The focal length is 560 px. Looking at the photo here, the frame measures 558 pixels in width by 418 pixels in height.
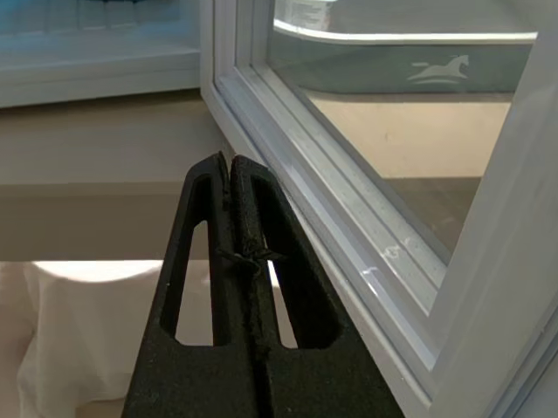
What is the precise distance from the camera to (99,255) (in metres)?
0.506

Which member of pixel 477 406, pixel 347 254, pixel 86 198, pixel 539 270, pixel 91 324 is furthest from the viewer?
pixel 91 324

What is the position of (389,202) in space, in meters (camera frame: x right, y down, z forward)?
(0.061, -0.004, 0.343)

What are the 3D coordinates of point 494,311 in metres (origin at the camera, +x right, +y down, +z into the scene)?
(0.077, 0.038, 0.225)

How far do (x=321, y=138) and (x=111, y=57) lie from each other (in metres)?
0.230

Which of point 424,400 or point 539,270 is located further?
point 424,400

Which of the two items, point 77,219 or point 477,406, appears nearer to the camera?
point 477,406

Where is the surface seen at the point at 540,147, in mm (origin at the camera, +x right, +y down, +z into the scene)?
(79, -19, 192)

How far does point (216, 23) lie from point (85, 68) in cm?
13.1

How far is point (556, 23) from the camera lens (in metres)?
0.179

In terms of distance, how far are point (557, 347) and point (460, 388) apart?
0.056 meters

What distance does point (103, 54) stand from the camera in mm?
502

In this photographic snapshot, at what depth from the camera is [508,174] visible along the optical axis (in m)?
0.208

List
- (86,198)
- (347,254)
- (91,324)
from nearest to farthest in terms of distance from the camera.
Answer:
(347,254) < (86,198) < (91,324)

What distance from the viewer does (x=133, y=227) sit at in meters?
0.484

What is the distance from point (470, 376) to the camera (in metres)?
0.244

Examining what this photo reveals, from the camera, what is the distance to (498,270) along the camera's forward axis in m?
0.222

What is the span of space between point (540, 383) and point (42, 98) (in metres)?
0.446

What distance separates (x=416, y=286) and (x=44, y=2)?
1.611ft

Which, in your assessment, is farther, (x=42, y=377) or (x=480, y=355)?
(x=42, y=377)

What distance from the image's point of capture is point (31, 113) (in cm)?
50.8

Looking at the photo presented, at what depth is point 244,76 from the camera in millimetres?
452

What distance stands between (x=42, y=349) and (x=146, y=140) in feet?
1.325
